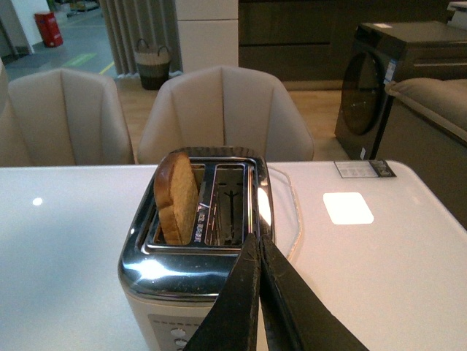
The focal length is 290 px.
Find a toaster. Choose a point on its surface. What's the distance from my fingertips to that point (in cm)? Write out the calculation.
Where the fingertips would meet: at (256, 244), depth ≈ 10.0 cm
Toaster: at (172, 283), depth ≈ 24.8 cm
Forward = object depth − fingertip depth = 24.8 − 10.0 = 14.8 cm
Right of the fingertips ≈ -6.0 cm
Down from the fingertips ≈ 6.7 cm
Total distance = √(forward² + right² + down²) = √(14.8² + (-6.0)² + 6.7²) = 17.3 cm
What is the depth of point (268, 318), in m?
0.083
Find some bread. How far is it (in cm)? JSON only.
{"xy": [176, 190], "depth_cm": 31.4}
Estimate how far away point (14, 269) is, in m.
0.488
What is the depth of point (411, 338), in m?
0.396
